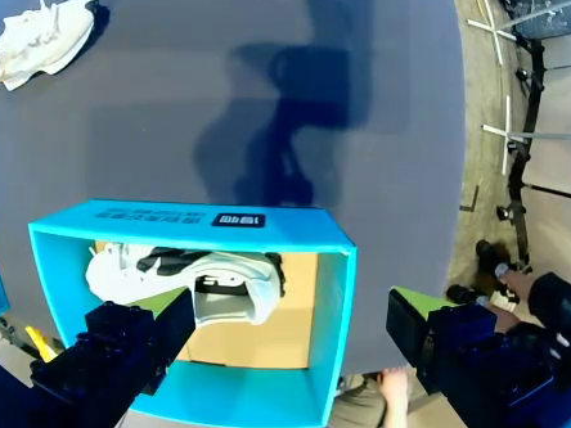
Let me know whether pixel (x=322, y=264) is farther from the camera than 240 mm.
Yes.
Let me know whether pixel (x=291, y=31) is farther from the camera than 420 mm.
No.
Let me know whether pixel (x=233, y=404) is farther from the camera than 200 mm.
Yes.
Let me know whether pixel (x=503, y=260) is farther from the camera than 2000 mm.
No.
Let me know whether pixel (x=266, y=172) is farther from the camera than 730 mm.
No.
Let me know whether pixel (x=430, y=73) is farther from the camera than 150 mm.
Yes.
